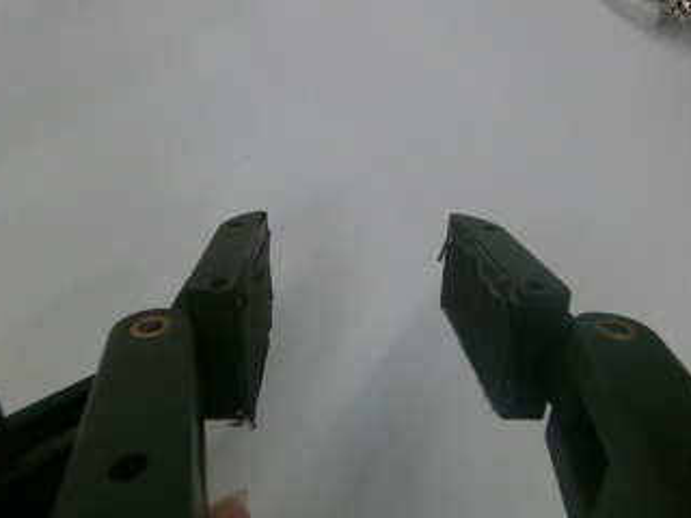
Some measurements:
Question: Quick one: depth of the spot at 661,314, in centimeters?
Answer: 17.5 cm

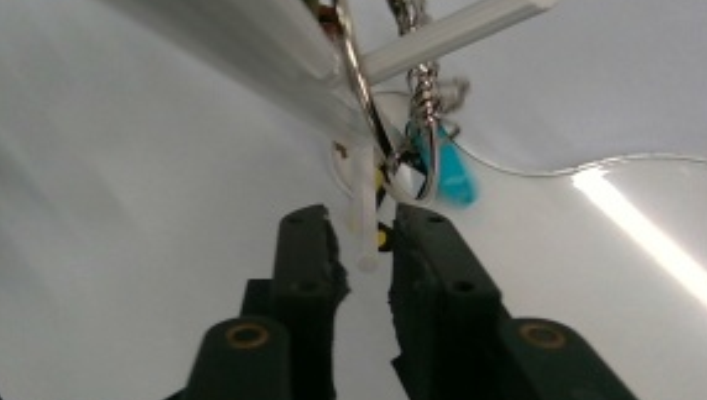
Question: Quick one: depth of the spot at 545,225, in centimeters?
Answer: 24.5 cm

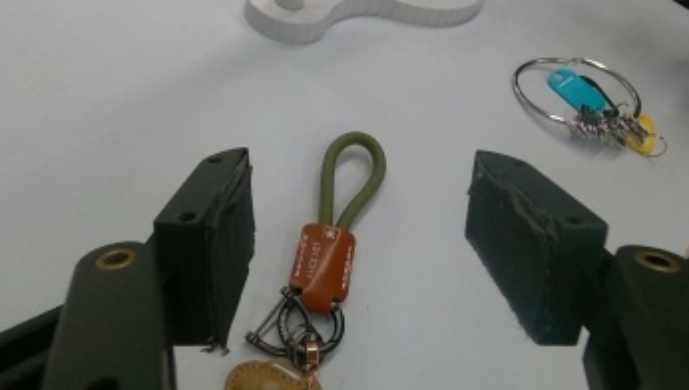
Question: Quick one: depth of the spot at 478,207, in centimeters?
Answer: 10.8 cm

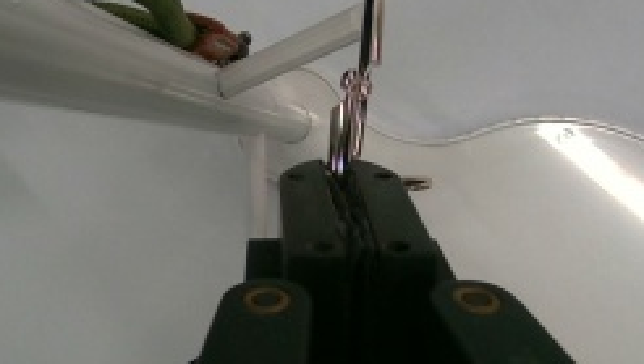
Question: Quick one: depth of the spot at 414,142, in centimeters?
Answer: 26.9 cm

